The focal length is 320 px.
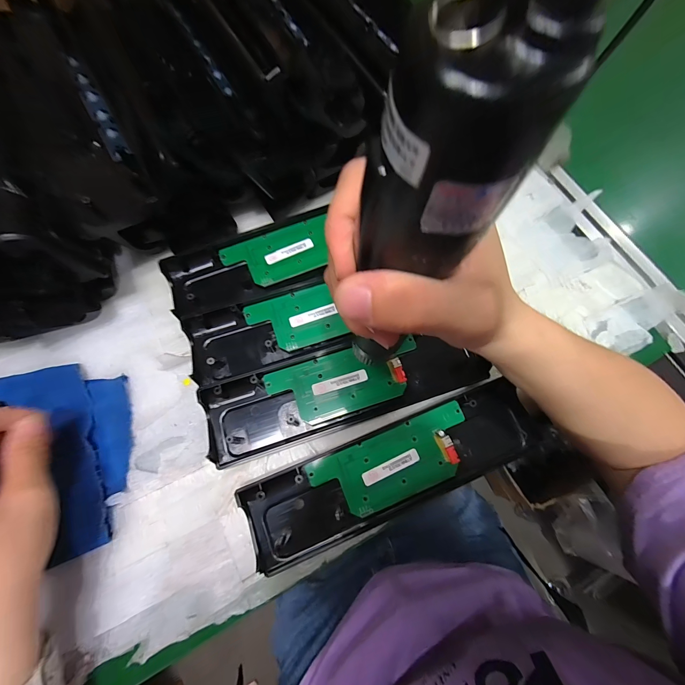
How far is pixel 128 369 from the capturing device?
0.291 metres

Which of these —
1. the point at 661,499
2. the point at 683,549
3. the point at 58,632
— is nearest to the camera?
the point at 683,549

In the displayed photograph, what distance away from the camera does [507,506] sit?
99.2 cm

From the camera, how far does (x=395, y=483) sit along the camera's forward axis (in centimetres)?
25.8

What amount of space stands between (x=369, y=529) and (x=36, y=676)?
20.9cm

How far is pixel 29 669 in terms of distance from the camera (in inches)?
7.22

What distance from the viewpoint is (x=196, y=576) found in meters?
0.243

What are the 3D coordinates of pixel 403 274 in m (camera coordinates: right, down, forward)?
(0.021, -0.023, 0.107)

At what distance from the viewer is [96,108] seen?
28.7 cm

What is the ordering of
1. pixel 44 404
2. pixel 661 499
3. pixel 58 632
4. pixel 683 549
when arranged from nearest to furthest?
pixel 683 549 → pixel 661 499 → pixel 58 632 → pixel 44 404

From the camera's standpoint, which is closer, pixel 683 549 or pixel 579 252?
pixel 683 549

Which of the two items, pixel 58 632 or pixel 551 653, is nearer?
pixel 551 653

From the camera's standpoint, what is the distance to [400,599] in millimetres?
321

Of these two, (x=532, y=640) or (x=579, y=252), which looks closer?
(x=532, y=640)

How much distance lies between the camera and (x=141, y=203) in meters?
0.280

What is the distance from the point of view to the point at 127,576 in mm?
244

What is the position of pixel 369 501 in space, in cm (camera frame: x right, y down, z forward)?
(2.2, 12.5, 25.3)

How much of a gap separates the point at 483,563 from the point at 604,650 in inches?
7.28

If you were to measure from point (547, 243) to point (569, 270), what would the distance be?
0.037 m

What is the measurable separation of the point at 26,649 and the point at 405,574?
0.998 feet

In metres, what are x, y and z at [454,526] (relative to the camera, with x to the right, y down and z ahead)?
(0.141, 0.230, 0.398)

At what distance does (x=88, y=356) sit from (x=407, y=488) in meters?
0.302

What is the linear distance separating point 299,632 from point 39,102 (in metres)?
0.584
